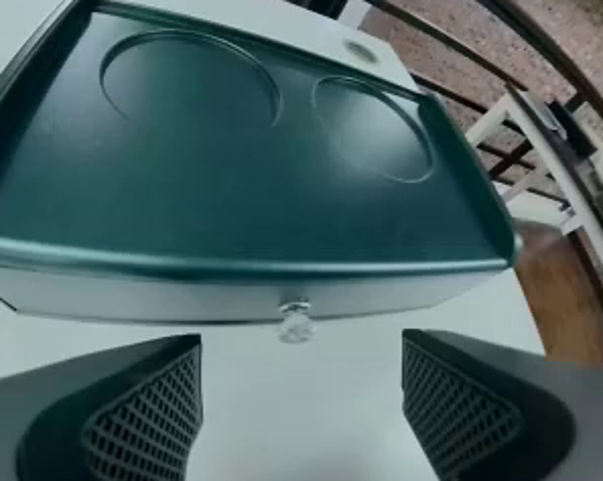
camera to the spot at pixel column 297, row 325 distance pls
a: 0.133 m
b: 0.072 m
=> a
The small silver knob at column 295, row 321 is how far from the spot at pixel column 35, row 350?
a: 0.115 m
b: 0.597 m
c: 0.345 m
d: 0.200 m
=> a
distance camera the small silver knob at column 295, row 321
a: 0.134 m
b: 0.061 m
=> a
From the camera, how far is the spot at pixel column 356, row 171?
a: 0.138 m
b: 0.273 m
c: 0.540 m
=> a
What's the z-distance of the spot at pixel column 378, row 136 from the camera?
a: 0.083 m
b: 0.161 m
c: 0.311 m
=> b
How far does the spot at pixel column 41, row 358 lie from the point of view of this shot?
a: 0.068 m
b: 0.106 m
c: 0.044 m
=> b
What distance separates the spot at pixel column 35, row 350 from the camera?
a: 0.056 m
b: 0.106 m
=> b
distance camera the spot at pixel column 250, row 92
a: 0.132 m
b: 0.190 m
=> a
